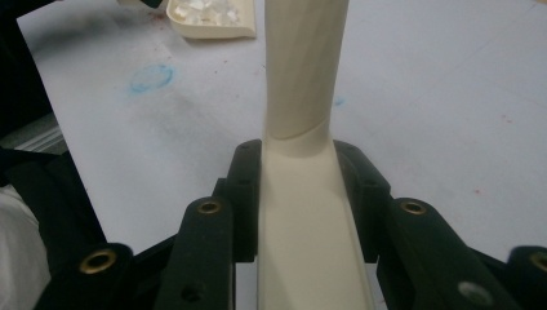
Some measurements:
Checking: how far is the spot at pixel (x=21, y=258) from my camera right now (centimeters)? 22.9
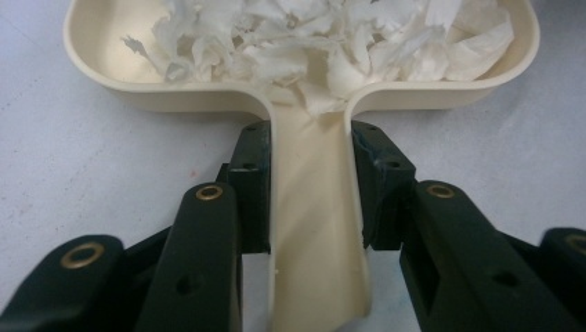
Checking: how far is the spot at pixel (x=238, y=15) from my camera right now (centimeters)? 10.8
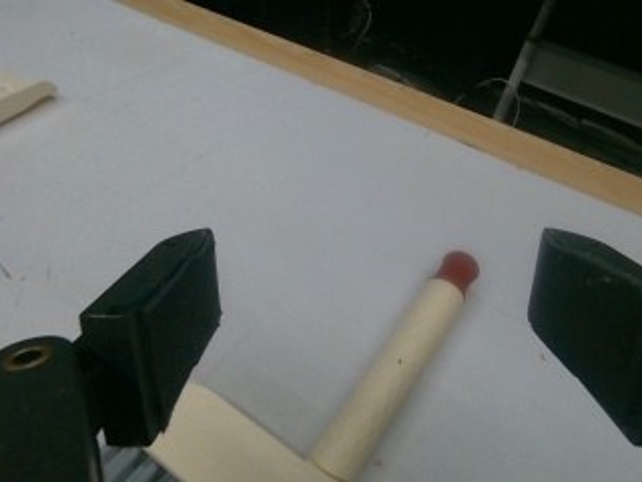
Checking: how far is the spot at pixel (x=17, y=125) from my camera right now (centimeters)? 32.2
